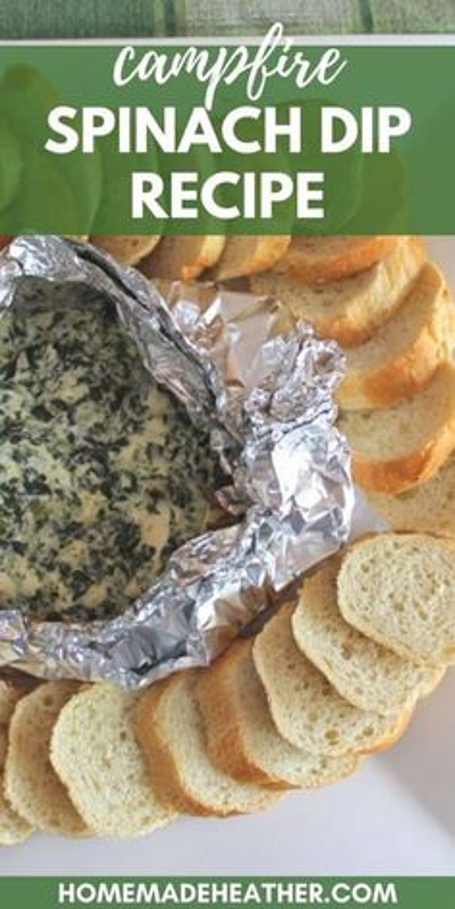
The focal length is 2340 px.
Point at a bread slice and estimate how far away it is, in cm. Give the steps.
Location: (349, 295)
Edge pixels: (257, 293), (417, 274)
Apparent span = √((417 - 257)² + (293 - 274)²) = 161 px
Physical span ≈ 7.0 cm
Distance from the camera = focal length × physical span / apparent span = 2340 × 7.0 / 161 = 101.7 cm
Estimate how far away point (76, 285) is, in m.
1.02
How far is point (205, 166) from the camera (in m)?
1.00
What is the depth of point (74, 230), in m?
1.00
